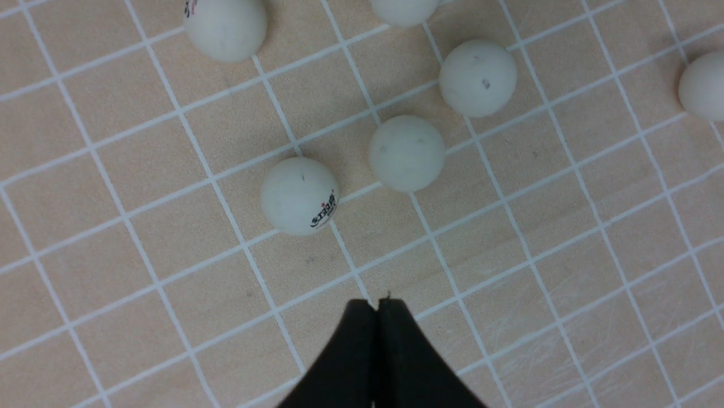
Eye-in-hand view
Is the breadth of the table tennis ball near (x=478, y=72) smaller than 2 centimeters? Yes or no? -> No.
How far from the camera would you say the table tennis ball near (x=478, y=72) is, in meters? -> Around 0.256 meters.
